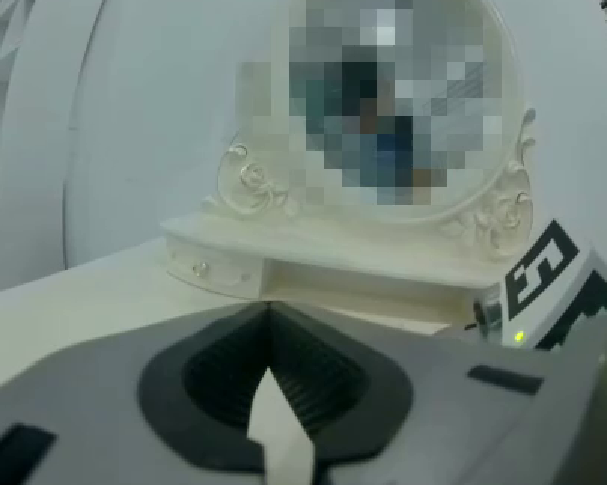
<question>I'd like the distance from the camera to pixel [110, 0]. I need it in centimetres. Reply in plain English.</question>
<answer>It's roughly 32.2 cm from the lens.</answer>
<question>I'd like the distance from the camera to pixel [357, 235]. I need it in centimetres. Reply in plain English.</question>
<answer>It's roughly 41.7 cm from the lens.</answer>
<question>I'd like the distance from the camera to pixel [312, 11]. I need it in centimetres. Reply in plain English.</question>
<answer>It's roughly 32.7 cm from the lens.</answer>
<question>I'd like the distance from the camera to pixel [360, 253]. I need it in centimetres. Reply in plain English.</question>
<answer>It's roughly 36.9 cm from the lens.</answer>
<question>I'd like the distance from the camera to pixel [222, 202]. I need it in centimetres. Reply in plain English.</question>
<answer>It's roughly 41.2 cm from the lens.</answer>
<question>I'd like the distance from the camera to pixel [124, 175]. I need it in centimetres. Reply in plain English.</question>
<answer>It's roughly 47.9 cm from the lens.</answer>
